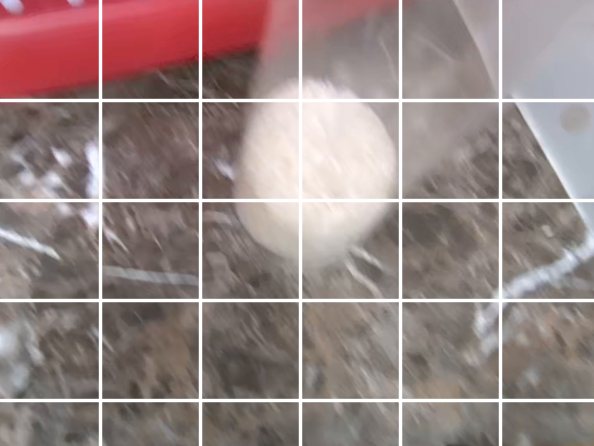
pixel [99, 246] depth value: 149 mm
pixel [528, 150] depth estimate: 236 mm
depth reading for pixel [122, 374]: 134 mm
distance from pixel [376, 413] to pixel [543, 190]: 146 mm
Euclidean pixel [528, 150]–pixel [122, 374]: 229 mm
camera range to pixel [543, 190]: 227 mm
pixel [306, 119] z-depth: 152 mm
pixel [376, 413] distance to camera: 155 mm
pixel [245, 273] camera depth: 162 mm
